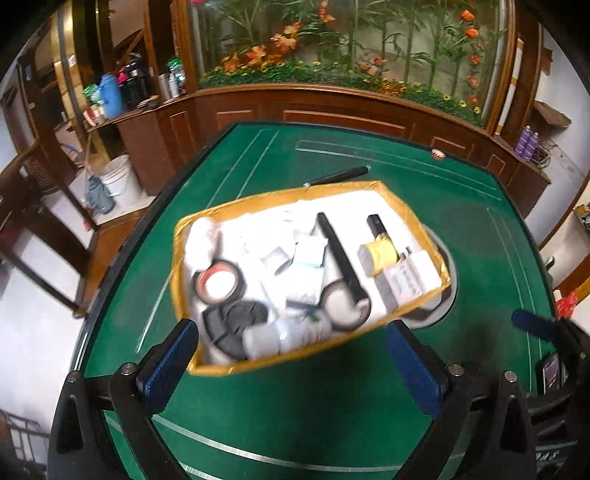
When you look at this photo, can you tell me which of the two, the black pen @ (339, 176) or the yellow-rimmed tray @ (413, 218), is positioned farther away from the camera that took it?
black pen
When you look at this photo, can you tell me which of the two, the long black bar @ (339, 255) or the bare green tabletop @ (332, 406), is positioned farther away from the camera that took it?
long black bar
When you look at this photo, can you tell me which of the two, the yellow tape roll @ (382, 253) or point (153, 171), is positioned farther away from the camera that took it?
point (153, 171)
